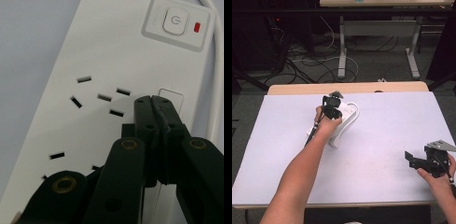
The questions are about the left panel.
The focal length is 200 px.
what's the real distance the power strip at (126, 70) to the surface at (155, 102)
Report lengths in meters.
Somewhere around 0.034 m.
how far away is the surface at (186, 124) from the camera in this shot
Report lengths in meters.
0.105 m, roughly.
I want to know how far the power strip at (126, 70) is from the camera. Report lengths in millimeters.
About 115 mm from the camera.
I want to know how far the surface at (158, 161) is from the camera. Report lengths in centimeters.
Somewhere near 8.0 cm.
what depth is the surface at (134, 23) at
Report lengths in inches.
The surface at (134, 23) sits about 4.8 in away.
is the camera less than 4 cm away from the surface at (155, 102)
No
